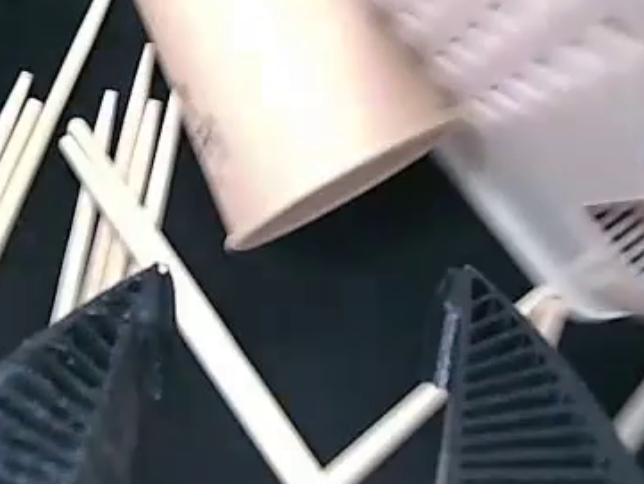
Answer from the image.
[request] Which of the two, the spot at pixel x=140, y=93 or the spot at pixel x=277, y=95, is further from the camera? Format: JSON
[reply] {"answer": "spot at pixel x=140, y=93"}
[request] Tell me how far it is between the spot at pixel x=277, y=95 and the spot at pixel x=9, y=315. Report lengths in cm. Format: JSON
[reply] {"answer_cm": 12.4}
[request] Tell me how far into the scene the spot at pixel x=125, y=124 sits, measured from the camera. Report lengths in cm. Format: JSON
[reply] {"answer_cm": 25.8}
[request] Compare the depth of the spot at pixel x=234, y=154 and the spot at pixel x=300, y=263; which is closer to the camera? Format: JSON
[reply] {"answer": "spot at pixel x=234, y=154"}
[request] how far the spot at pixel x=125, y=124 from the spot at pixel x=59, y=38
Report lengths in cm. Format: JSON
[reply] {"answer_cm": 3.6}
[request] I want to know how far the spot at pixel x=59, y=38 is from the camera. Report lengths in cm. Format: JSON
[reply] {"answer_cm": 25.6}
